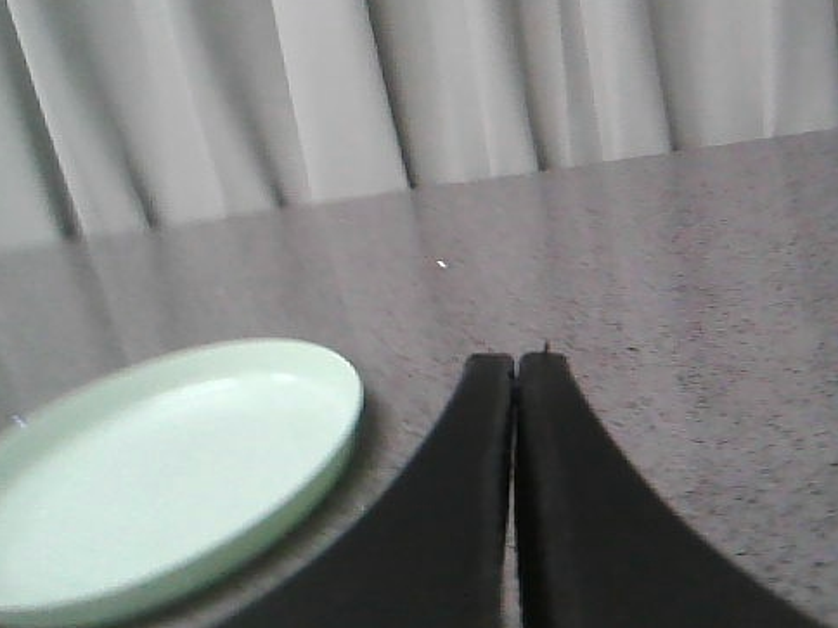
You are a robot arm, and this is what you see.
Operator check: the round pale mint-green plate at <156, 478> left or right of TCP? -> left
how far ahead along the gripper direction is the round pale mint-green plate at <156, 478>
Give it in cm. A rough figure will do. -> 21
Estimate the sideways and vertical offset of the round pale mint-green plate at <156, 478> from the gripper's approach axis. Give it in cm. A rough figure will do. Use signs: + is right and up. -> -16, -18
